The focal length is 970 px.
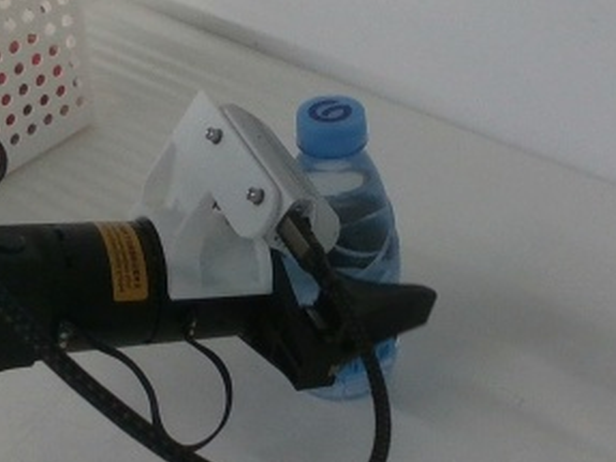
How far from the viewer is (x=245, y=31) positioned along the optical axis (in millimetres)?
836

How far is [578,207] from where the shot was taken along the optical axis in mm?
645

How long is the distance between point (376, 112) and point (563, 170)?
15.1 centimetres

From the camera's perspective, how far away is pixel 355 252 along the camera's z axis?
0.44 metres

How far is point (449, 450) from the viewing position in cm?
48.3

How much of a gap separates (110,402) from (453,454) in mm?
184

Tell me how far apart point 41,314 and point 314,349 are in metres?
0.12

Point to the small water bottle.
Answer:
[350,194]

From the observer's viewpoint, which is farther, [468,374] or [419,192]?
[419,192]

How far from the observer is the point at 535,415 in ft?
1.64

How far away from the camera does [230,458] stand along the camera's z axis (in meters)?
0.48

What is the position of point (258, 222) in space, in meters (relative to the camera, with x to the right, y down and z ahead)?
(-0.019, -0.003, 0.380)

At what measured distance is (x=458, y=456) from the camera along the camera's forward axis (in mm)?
481

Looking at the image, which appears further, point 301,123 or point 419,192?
point 419,192

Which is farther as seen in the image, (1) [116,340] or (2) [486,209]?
(2) [486,209]

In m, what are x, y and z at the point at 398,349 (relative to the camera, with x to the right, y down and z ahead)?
(0.047, 0.061, 0.498)

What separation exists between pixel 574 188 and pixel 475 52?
4.77 inches

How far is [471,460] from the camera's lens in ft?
1.57
